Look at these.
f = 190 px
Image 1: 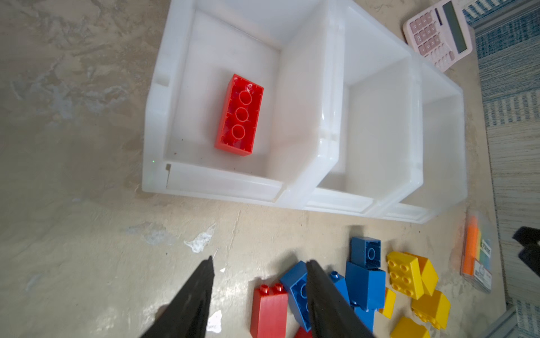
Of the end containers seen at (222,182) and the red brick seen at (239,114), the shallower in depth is the end containers.
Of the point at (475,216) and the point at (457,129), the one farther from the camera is the point at (475,216).
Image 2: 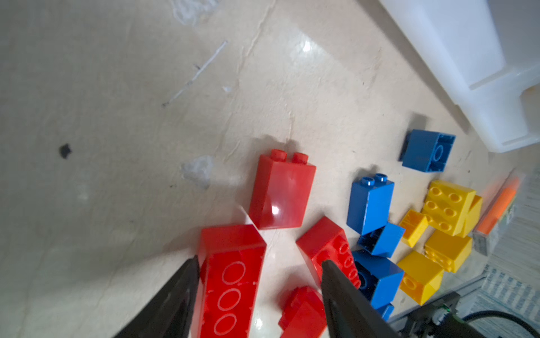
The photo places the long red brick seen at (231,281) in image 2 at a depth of 9.7cm.
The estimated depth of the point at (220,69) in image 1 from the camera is 19.4cm.
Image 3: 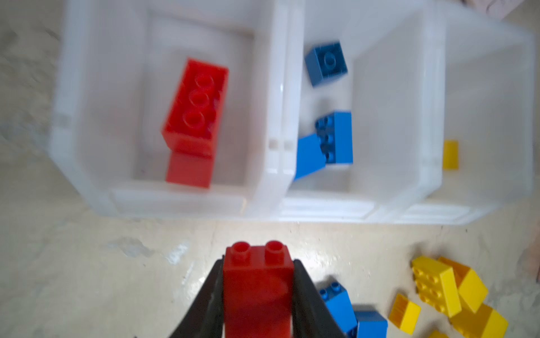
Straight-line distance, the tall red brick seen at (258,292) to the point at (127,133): 14.6cm.
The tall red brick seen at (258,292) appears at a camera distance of 8.3cm.
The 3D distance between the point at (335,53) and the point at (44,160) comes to 28.1cm.
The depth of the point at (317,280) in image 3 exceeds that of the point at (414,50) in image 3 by 5.6cm.
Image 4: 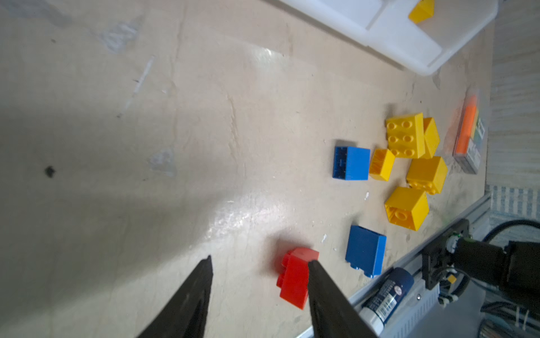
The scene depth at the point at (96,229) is 10.7cm.
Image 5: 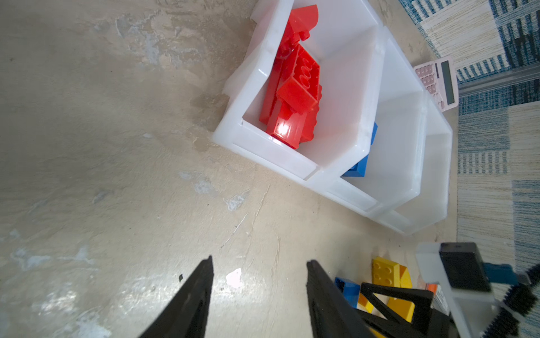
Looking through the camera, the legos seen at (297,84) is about 15.3cm away.
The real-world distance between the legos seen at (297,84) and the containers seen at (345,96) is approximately 8.0cm.
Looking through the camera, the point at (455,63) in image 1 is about 46.1cm away.
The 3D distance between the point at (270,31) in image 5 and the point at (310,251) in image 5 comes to 23.1cm.
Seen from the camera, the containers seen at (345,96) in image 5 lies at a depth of 20.3cm.
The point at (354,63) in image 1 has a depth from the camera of 22.9cm.
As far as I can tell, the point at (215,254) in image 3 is 18.6cm from the camera.
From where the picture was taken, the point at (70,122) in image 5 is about 13.1cm away.
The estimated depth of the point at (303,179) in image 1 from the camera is 15.5cm.
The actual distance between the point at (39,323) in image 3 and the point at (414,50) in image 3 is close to 37.1cm.
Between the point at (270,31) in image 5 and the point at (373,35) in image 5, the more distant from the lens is the point at (373,35) in image 5.
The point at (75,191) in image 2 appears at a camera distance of 8.0cm.
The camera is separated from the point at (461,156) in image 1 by 24.9cm.
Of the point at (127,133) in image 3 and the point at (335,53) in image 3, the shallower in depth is the point at (127,133) in image 3.
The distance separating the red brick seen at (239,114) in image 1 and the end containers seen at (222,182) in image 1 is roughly 6.7cm.
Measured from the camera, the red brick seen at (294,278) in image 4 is 14.8cm away.
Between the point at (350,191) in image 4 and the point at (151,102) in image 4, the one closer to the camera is the point at (151,102) in image 4.
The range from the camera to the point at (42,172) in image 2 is 7.4cm.
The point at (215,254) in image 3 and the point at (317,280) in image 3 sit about 11.6cm from each other.
